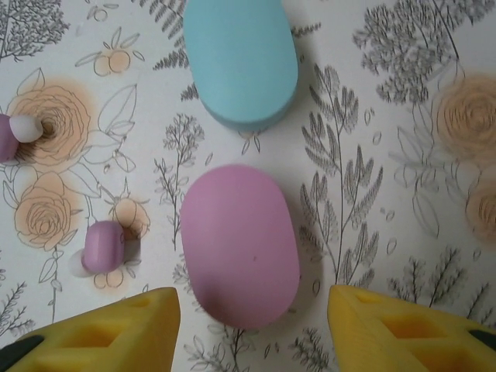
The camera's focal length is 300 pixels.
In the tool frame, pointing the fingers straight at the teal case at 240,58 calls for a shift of 0.004 metres to the left and 0.067 metres up.
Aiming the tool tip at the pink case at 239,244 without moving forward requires 0.005 metres to the left and 0.008 metres up.
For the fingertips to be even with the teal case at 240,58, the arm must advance 0.052 metres.
